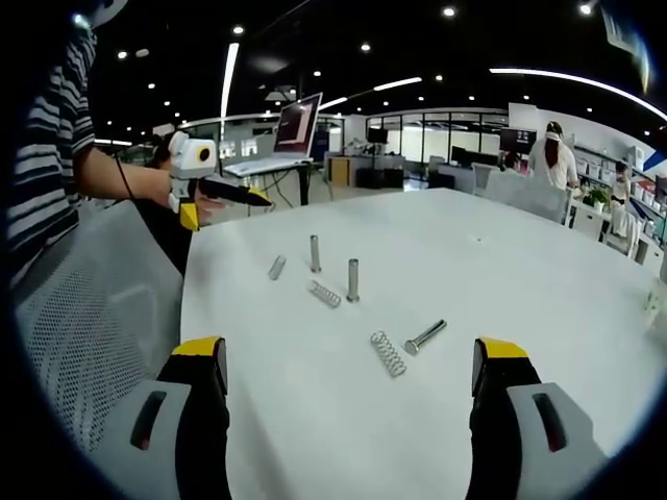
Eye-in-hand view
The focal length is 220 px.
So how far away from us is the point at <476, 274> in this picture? 32.1 centimeters
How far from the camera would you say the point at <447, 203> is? 79.3 centimeters
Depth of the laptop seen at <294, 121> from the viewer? 75.6 centimeters
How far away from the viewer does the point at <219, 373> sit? 7.2 centimeters
